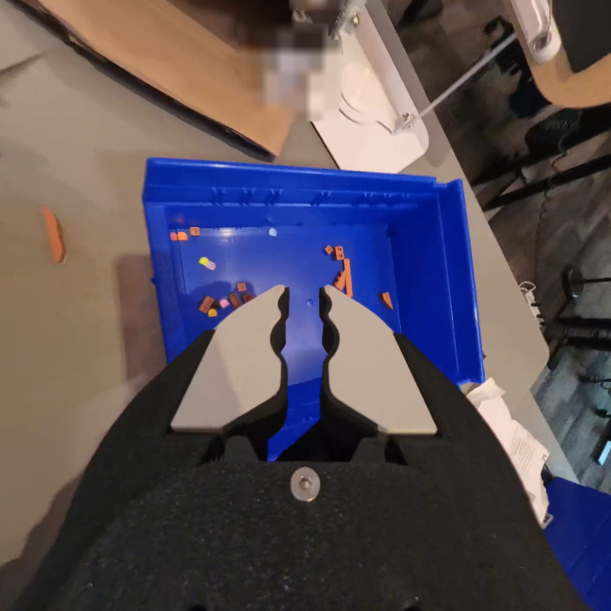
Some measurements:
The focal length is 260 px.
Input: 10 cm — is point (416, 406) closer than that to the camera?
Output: Yes.
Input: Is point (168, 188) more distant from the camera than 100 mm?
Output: Yes.
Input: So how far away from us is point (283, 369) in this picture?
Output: It's 7.9 cm away.
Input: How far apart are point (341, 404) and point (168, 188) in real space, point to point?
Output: Approximately 19.9 cm.
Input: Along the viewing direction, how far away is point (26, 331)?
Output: 21.4 cm.
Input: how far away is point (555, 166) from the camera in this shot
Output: It's about 198.4 cm away.
